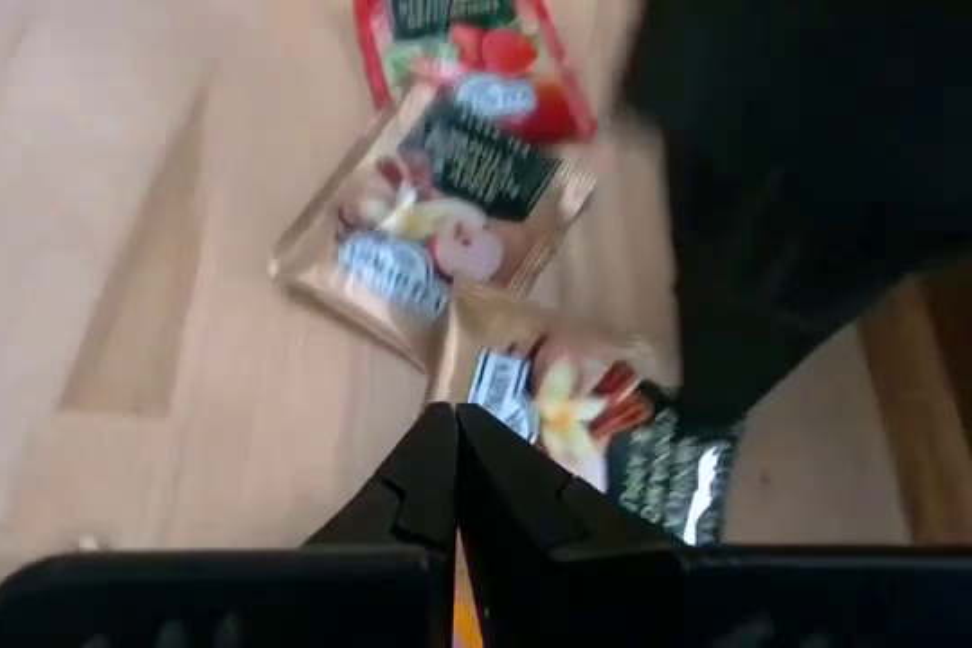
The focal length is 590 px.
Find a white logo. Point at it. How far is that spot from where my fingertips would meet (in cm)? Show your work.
Where the fingertips would meet: at (463, 424), depth ≈ 10.9 cm
White logo: at (494, 96), depth ≈ 18.2 cm
Ahead = object depth − fingertip depth = 18.2 − 10.9 = 7.3 cm
Right of the fingertips ≈ 1.7 cm
Down from the fingertips ≈ -9.0 cm
Straight-line distance = √(ahead² + right² + down²) = √(7.3² + 1.7² + (-9.0)²) = 11.7 cm
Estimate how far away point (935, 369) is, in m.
0.149
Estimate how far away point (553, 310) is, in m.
0.160
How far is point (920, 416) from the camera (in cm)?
14.5
